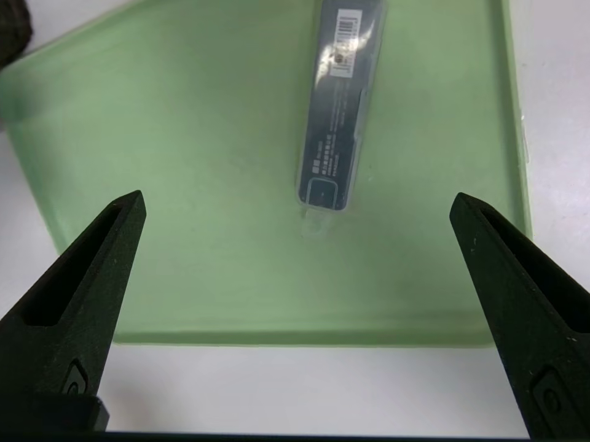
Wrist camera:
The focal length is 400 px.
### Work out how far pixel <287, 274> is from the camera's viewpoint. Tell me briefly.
It's about 30 cm away.

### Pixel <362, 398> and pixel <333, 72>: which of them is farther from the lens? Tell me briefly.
The more distant is pixel <362, 398>.

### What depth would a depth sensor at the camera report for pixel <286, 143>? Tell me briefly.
27 cm.

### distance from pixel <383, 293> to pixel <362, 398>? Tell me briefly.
10 cm

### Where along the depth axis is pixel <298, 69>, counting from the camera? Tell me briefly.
Looks like 25 cm.

